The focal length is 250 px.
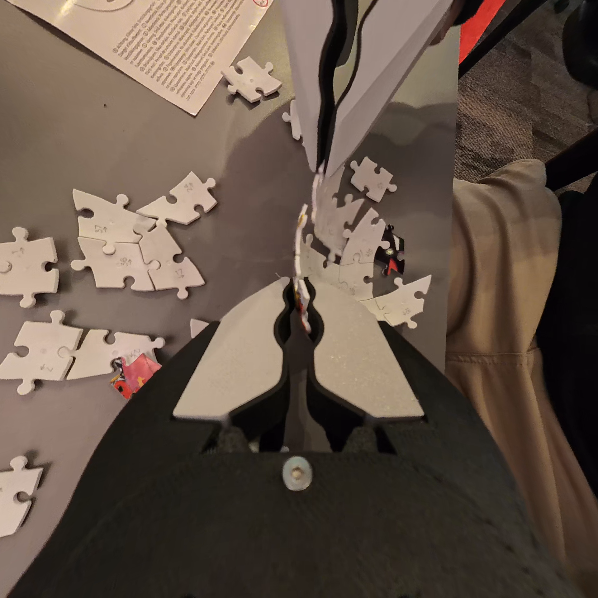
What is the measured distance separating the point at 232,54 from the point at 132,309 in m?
0.182

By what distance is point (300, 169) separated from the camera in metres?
0.176

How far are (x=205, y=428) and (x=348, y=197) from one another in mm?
173

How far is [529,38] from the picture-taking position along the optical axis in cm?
152.7

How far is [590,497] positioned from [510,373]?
111 mm

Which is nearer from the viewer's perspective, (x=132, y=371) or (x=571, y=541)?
(x=132, y=371)

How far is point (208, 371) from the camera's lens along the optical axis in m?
0.075

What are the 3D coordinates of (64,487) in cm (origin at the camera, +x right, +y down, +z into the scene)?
(-11.2, 9.0, 12.0)

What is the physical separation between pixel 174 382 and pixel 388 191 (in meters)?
0.195

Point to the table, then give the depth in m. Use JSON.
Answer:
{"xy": [129, 145], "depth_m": 0.146}

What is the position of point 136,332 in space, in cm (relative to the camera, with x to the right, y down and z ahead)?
(-8.8, 1.8, 13.7)

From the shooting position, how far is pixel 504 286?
0.219 metres

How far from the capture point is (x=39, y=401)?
4.78 inches

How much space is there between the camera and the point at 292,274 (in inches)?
6.53

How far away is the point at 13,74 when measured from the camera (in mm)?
134

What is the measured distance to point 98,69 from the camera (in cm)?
14.7

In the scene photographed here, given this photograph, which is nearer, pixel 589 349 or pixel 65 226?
pixel 65 226
